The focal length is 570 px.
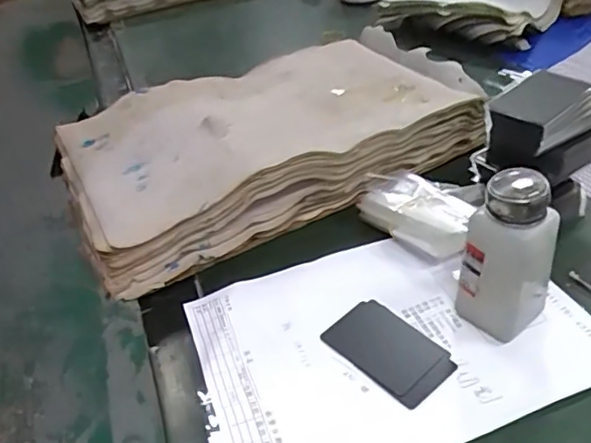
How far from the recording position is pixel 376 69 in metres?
0.678

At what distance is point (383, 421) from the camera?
1.293 feet

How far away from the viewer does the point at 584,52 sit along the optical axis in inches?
27.21

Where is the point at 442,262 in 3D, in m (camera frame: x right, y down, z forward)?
(0.130, 0.036, 0.503)

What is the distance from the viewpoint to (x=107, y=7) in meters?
1.159

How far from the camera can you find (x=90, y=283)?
5.467ft

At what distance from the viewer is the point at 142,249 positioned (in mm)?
493

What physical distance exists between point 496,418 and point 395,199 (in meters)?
0.218

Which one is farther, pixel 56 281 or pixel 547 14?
pixel 56 281

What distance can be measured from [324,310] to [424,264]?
10.3 centimetres

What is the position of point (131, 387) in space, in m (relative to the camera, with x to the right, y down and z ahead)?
(-0.392, 0.397, 1.365)

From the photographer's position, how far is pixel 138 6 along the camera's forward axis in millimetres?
1166

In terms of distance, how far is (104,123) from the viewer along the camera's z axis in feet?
2.051

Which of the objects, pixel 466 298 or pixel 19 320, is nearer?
pixel 466 298

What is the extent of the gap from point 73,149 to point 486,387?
47.1 cm

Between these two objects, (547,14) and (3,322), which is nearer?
(547,14)

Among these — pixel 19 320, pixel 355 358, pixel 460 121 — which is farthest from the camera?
pixel 19 320

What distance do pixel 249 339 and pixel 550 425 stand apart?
0.731ft

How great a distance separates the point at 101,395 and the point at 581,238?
3.951 feet

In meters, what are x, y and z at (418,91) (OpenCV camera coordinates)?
(0.135, -0.142, 0.621)

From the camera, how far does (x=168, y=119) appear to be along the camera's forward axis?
2.025 feet

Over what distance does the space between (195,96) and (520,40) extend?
535mm

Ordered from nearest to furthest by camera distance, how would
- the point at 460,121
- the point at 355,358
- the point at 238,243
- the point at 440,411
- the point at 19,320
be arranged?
1. the point at 440,411
2. the point at 355,358
3. the point at 238,243
4. the point at 460,121
5. the point at 19,320
